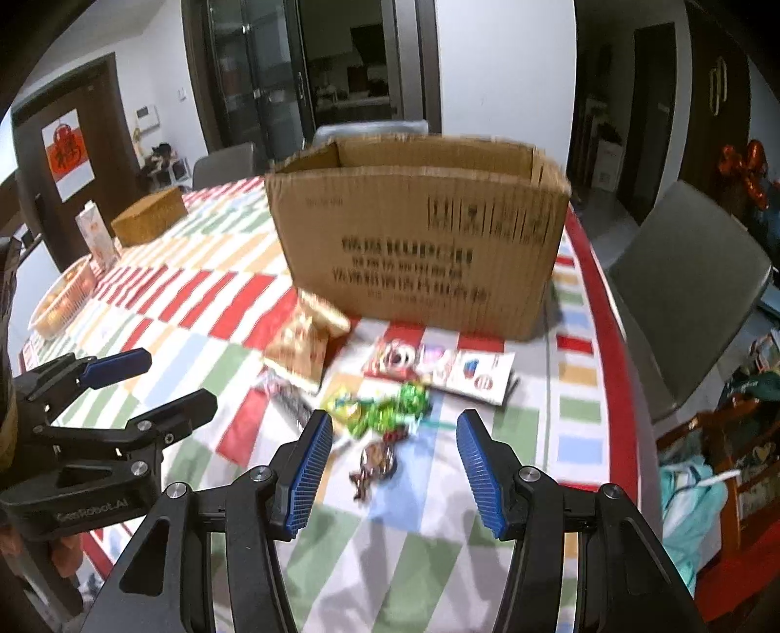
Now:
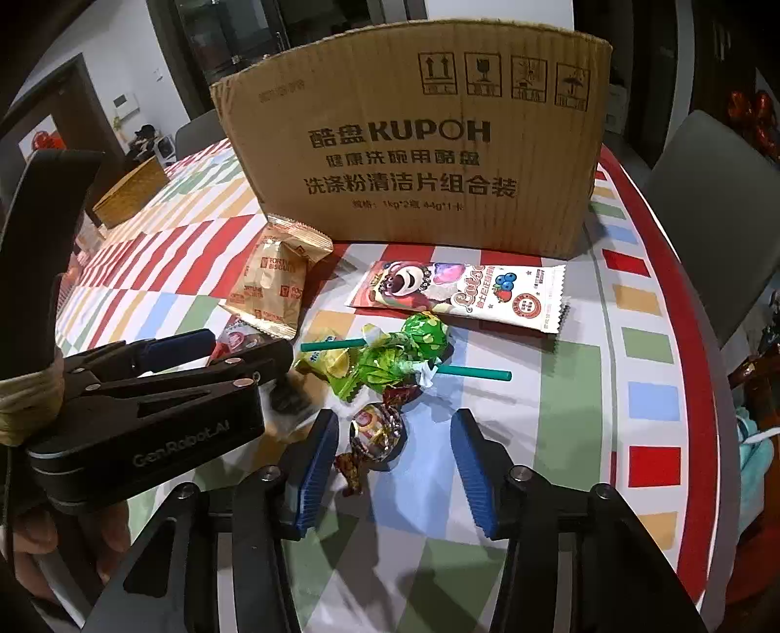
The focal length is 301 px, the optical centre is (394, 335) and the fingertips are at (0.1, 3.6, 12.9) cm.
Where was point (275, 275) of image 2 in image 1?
[306, 343]
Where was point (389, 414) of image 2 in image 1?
[387, 448]
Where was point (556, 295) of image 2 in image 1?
[505, 376]
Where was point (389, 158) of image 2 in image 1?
[398, 266]
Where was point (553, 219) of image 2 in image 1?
[514, 317]
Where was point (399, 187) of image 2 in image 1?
[403, 286]
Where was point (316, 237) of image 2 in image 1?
[337, 314]
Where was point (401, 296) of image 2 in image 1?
[398, 369]
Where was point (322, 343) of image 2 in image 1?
[341, 398]
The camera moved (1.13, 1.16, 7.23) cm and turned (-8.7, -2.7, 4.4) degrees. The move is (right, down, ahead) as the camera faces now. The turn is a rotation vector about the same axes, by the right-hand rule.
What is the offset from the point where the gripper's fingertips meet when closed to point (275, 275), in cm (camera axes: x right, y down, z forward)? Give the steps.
Match in image 1: (306, 343)
Lens distortion: too large to triangulate
Depth ≈ 17.1 cm
Right of the camera ≈ -7.2 cm
Down from the camera ≈ -3.7 cm
Offset = (right, down, depth) − fingertips = (-7.2, -3.7, 17.1) − (0.1, 3.6, 12.9) = (-7.3, -7.3, 4.2) cm
Between the fingers? no
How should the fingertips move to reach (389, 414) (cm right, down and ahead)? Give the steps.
Match in image 1: (387, 448)
Lens distortion: small
With the camera's turn undone = (387, 448) rotated by (8.7, 2.7, -4.4) degrees = (408, 398)
Shift in x = 408 − 389 = 19 px
Pixels from centre = 408 − 394 = 14 px
Depth = (focal length × move right − pixels from centre × move ahead) / shift = (301 × 1.13 − 14 × 7.23) / 19 = (340.13 − 101.22) / 19 = 238.91 / 19 = 12.6 cm
Right of the camera = (x − centre x) × depth / focal length = (389 − 394) × 12.6 / 301 = -0.2 cm
Down from the camera = (y − centre y) × depth / focal length = (414 − 335) × 12.6 / 301 = 3.3 cm
Offset = (right, down, depth) − fingertips = (-0.2, 3.3, 12.6) − (0.1, 3.6, 12.9) = (-0.3, -0.3, -0.3) cm
Between the fingers? yes
